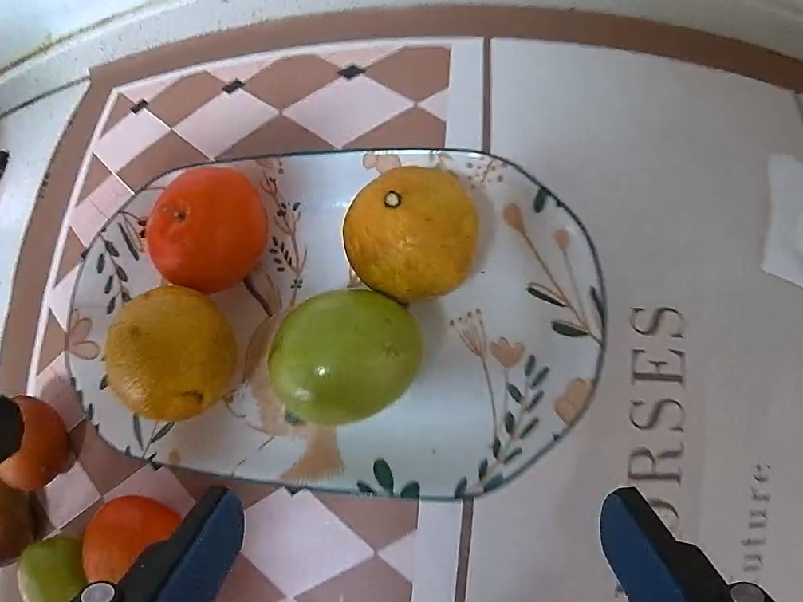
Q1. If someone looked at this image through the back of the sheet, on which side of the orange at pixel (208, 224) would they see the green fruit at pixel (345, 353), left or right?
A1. Left

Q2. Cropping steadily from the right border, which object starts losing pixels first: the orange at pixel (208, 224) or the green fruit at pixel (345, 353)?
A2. The green fruit

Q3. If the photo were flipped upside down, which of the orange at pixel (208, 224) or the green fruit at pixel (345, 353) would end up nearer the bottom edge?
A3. The orange

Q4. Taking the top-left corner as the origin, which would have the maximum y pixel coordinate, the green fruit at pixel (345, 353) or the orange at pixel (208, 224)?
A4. The green fruit

